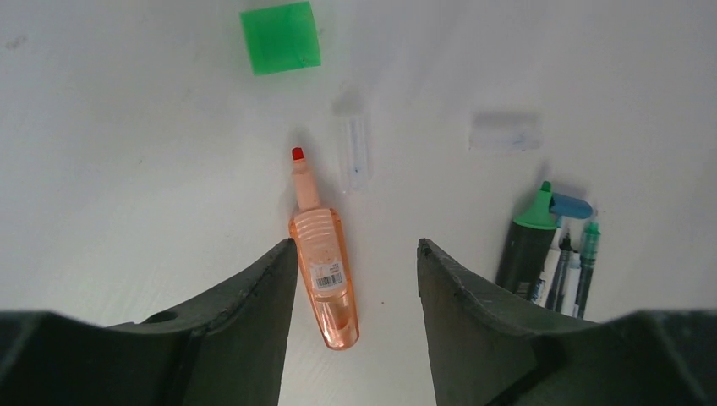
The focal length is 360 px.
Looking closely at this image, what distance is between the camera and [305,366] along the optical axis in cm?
21.5

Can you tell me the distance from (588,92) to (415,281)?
14.6 centimetres

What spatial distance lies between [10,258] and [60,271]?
0.78 inches

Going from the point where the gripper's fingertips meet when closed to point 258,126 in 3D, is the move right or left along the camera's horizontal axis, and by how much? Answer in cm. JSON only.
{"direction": "left", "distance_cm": 4.7}

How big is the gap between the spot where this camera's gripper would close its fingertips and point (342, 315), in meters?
0.065

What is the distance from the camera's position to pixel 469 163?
20.1 cm

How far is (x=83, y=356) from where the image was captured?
1.54 inches

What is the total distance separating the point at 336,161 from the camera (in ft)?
0.605

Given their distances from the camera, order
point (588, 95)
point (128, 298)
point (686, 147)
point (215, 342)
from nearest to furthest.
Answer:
point (215, 342) < point (128, 298) < point (588, 95) < point (686, 147)

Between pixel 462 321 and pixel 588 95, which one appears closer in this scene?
pixel 462 321

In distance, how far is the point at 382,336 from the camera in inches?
8.70

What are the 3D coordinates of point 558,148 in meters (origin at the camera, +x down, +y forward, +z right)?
(-0.033, 0.211, 0.115)

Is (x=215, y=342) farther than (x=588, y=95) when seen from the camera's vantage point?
No

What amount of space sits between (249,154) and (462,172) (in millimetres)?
114

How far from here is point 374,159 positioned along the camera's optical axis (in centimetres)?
18.9

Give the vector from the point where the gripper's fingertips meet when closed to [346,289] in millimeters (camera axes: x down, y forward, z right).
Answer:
(28, 45, -6)

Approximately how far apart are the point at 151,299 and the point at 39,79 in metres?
0.110

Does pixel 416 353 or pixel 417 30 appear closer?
pixel 417 30

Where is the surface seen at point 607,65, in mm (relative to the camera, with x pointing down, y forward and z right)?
(-78, 203, 139)

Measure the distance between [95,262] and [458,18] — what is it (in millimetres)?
213

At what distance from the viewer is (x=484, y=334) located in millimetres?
68

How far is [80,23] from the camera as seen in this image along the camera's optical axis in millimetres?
147

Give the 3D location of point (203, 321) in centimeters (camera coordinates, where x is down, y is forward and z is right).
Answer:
(2.2, 6.9, -3.0)

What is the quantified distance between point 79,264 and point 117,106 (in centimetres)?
7.8

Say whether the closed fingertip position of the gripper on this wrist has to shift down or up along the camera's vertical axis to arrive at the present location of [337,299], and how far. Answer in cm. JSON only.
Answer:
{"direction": "down", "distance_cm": 3.3}

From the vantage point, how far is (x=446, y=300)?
0.097 meters

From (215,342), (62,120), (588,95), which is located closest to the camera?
(215,342)
